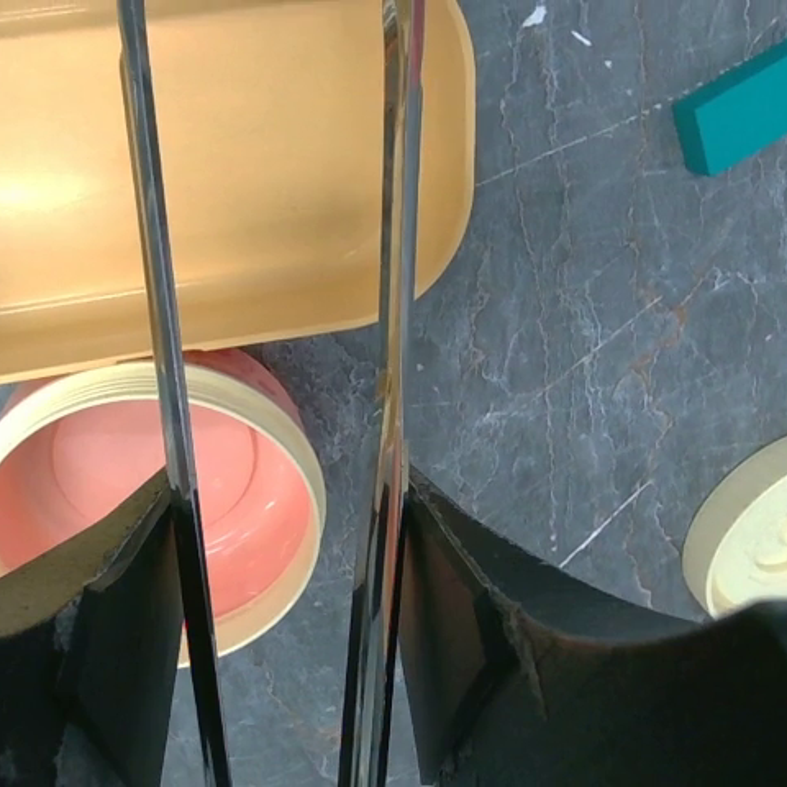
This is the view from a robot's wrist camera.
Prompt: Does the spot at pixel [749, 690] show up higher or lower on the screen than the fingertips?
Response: lower

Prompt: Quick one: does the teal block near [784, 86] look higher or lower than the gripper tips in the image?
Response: higher

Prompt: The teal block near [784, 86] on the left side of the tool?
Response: nope

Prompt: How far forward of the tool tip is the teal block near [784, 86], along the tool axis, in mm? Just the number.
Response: 141

